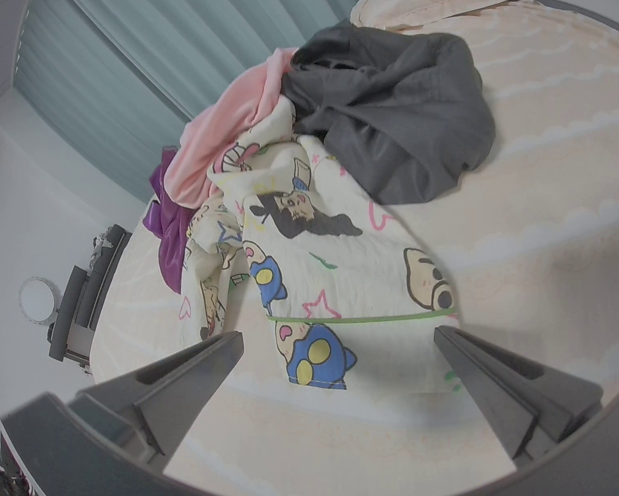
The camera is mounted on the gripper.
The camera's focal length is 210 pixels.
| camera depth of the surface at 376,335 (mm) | 105 |
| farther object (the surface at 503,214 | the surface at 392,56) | surface at 392,56 |
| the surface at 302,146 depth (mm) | 169 |
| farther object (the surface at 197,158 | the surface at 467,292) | surface at 197,158 |
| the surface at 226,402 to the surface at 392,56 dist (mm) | 403 |
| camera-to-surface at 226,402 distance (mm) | 153 |
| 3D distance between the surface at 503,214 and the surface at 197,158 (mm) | 252 |
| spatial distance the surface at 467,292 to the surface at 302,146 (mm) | 163 |
